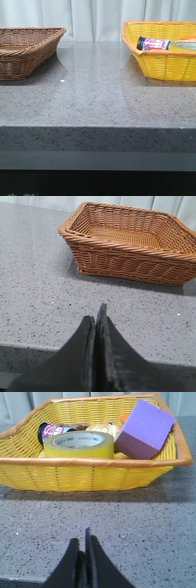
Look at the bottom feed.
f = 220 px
How big is the sideways gap from the hand to the purple block near [143, 429], and which way, in centimeters? A rough figure will do. Count left as positive. -> -9
Which way, up or down in its own camera frame, should the end effector shift to point directly at the purple block near [143, 429]? -> up
What's the horizontal offset of the pink label near [55, 429] from the tool tip in this view, in centimeters? A rough figure will do. Use signs: + is left. -> 5
Test item: indicate whether the yellow basket near [72, 474] is located left or right of the gripper. -> left
Along the approach vector, what's the offset from the TCP to the purple block near [143, 429], in centimeters? A rough figure will do. -> 23
Which vertical adjustment, up or down in the camera picture, aims the jaws straight at the pink label near [55, 429]? -> up
How far away along the pointing direction is the pink label near [55, 429] from the gripper fingertips, in centimeters? A rough figure will do. -> 36
